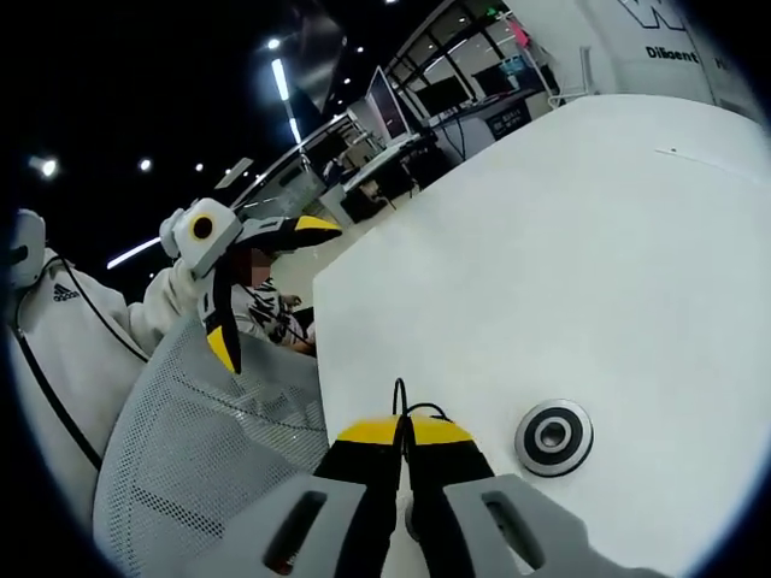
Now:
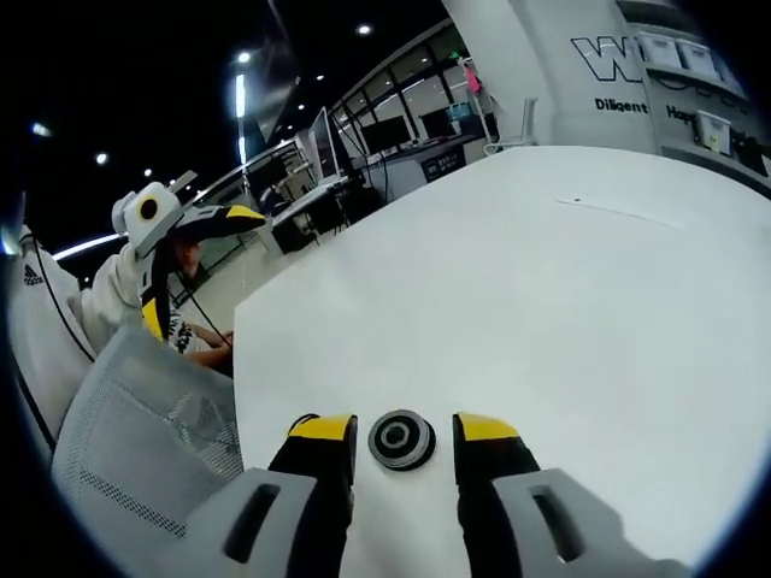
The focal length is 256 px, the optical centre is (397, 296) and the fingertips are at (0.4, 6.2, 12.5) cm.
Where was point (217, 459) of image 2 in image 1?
[298, 445]
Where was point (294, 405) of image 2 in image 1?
[382, 382]
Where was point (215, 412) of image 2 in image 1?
[294, 396]
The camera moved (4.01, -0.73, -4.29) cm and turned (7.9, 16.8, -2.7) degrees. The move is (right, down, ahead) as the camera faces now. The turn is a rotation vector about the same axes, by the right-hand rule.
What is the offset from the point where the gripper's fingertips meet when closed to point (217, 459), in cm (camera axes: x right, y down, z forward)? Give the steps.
In image 1: (298, 445)
Lens distortion: too large to triangulate
Depth by eye ≈ 18.0 cm
Right of the camera ≈ -19.3 cm
Down from the camera ≈ 17.5 cm
From the fingertips = (right, down, depth) - fingertips = (-19.3, 17.5, 18.0) - (0.4, 6.2, 12.5) = (-19.7, 11.3, 5.5) cm
Would closing now pinch that exact spot? no
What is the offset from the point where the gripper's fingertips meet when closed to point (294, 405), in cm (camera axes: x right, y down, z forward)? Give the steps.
In image 1: (382, 382)
Lens distortion: too large to triangulate
Depth by eye ≈ 22.4 cm
Right of the camera ≈ -10.2 cm
Down from the camera ≈ 10.9 cm
From the fingertips = (right, down, depth) - fingertips = (-10.2, 10.9, 22.4) - (0.4, 6.2, 12.5) = (-10.6, 4.7, 9.9) cm
Would closing now pinch that exact spot? no
